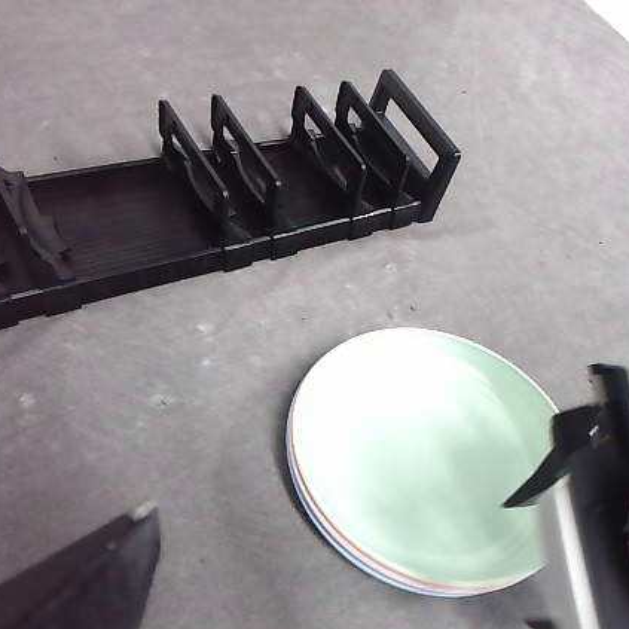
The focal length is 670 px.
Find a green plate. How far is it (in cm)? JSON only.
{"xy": [417, 427], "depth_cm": 49.6}
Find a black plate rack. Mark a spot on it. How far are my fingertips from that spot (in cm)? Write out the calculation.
Where the fingertips would meet: pixel (402, 520), depth ≈ 12.3 cm
Black plate rack: pixel (14, 249), depth ≈ 46.5 cm
Forward = object depth − fingertip depth = 46.5 − 12.3 = 34.2 cm
Right of the fingertips ≈ -26.3 cm
Down from the fingertips ≈ -10.4 cm
Straight-line distance = √(forward² + right² + down²) = √(34.2² + (-26.3)² + (-10.4)²) = 44.4 cm
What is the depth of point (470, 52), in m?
0.837
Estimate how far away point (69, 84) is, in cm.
59.2
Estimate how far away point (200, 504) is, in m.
0.418
